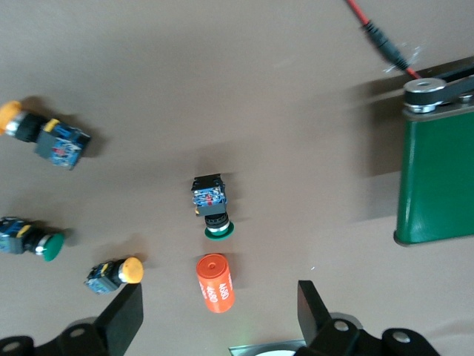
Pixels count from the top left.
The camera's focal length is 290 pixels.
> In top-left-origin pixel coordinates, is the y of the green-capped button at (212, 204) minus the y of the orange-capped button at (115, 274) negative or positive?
Negative.
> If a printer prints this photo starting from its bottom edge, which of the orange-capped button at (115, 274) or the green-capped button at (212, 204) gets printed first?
The orange-capped button.
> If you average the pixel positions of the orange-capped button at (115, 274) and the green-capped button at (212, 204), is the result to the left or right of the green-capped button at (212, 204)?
Left.
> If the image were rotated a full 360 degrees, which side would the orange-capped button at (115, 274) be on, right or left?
Left.
